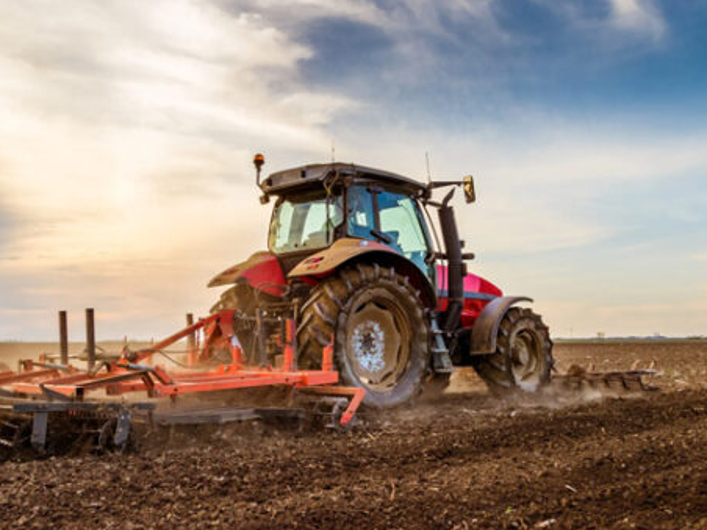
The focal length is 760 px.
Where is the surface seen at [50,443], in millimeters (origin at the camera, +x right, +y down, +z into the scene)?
(-2099, 1238, 5401)

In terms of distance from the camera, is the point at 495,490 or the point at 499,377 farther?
the point at 499,377

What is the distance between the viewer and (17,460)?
17.4 feet

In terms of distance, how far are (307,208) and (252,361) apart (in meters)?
1.95

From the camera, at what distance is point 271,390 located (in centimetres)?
680

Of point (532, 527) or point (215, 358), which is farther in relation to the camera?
point (215, 358)

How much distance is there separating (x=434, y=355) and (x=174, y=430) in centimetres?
340

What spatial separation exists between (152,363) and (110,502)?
3.58 meters

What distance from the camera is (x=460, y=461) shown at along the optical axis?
5.44 meters

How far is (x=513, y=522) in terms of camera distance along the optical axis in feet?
13.2

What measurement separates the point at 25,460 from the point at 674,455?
4684 mm

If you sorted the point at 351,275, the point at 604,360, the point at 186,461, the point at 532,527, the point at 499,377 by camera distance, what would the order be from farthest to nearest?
the point at 604,360
the point at 499,377
the point at 351,275
the point at 186,461
the point at 532,527

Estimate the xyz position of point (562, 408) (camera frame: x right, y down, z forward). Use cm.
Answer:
(230, 159, 841)

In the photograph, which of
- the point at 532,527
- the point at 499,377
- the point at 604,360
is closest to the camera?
the point at 532,527

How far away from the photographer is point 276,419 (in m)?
6.35

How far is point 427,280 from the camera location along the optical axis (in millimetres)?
8339

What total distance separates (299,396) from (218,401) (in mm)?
718

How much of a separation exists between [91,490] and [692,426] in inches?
213

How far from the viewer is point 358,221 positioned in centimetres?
822

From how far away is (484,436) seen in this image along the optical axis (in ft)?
20.7

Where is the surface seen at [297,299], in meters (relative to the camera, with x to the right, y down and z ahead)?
(-0.54, 0.34, 7.46)

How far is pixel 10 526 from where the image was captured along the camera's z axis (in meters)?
3.99

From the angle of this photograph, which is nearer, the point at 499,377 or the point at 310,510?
the point at 310,510
